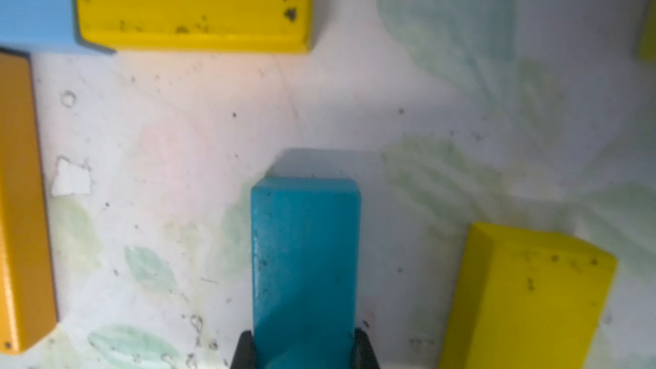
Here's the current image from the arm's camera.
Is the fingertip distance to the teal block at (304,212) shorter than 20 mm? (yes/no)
no
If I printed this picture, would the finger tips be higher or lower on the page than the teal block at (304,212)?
lower
